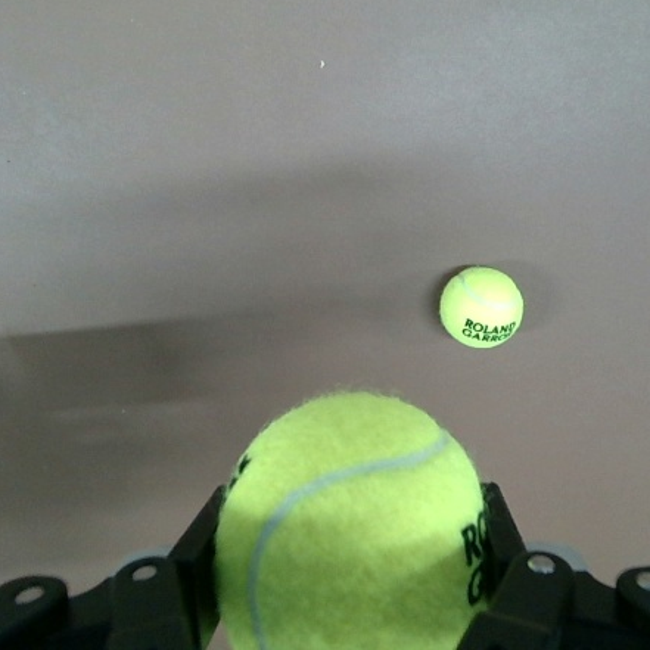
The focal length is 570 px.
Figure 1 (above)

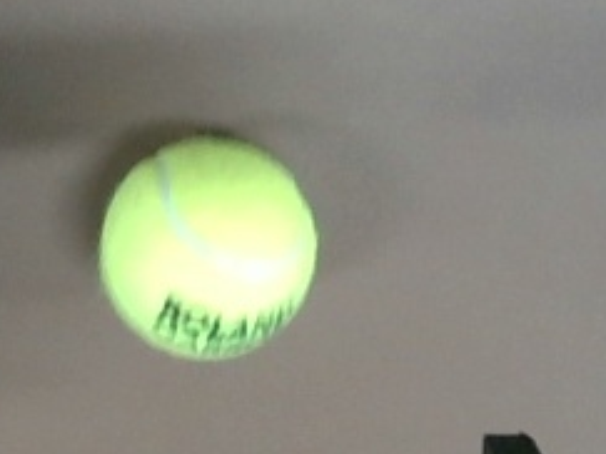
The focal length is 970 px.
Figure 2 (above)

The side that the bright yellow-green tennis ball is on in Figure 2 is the left.
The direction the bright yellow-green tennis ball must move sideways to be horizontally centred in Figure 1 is left.
